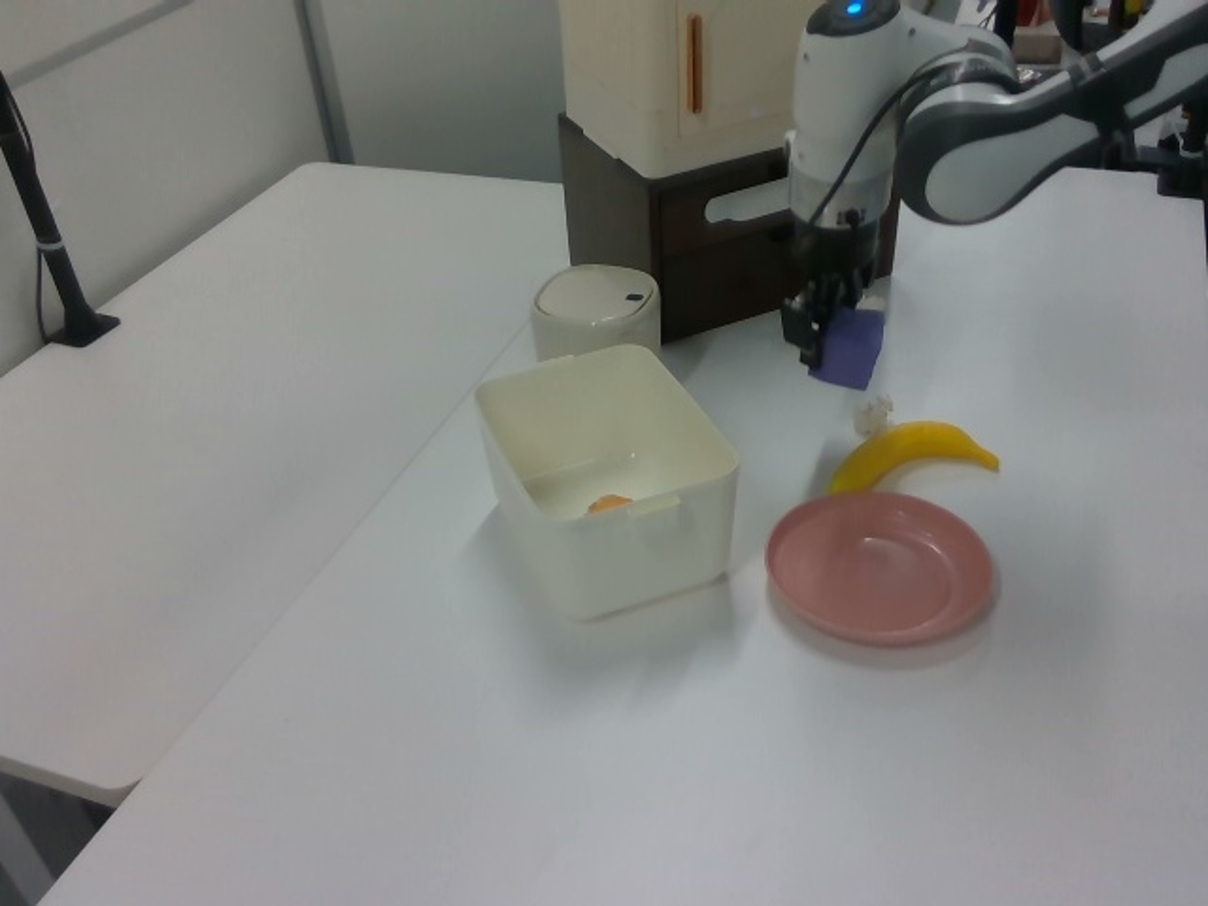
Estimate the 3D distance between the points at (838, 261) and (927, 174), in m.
0.181
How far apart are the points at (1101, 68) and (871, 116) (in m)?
0.176
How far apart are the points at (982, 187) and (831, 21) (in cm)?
17.6
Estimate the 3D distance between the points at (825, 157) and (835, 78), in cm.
7.3
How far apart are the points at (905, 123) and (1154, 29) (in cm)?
18.0
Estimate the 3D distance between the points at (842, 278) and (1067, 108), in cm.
29.6
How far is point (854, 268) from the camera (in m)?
1.035
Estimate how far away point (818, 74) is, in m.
0.900
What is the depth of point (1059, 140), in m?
0.826
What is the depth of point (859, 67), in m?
0.883
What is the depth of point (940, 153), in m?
0.839
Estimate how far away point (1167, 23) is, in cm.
78.2
